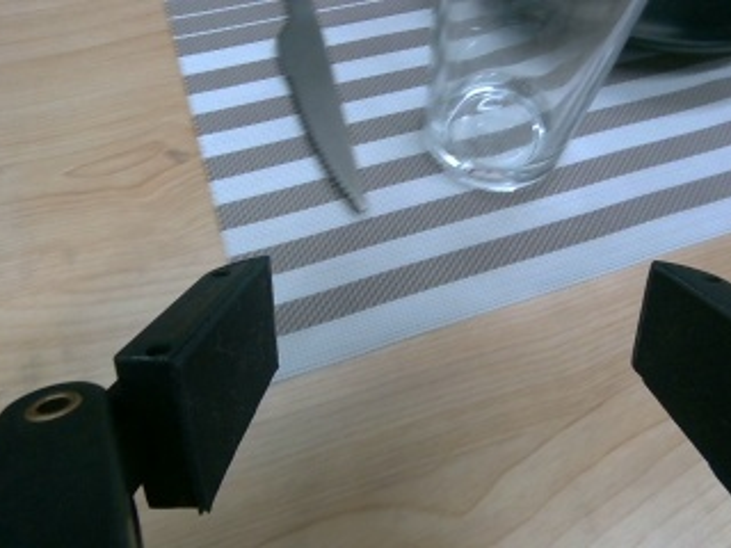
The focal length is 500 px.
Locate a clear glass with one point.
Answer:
[505,103]

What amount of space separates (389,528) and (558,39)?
0.689 feet

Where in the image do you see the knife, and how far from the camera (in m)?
[320,108], 0.204 m

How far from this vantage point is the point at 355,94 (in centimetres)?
21.0

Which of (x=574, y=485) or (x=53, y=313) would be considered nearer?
(x=574, y=485)

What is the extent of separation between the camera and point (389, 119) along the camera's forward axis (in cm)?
20.5

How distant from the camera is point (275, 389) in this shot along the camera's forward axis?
0.533 feet

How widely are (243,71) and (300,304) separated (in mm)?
110

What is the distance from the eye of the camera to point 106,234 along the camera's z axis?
0.187 meters

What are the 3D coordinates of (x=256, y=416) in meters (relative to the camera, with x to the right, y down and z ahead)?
(-0.034, 0.045, 0.159)

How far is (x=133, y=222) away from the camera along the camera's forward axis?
18.9 cm

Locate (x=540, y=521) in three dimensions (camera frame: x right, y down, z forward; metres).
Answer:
(0.052, 0.074, 0.143)

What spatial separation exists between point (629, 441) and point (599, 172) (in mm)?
104

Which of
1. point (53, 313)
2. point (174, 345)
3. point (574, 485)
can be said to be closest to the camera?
point (174, 345)

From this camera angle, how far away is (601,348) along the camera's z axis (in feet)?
0.537

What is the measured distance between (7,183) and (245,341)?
16.2cm

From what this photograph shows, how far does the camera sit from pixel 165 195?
0.633 ft

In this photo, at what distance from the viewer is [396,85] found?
0.212 m

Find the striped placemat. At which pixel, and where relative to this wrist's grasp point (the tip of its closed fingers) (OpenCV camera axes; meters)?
(613,215), offset (0.076, -0.030, 0.072)

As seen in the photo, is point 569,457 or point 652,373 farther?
point 569,457
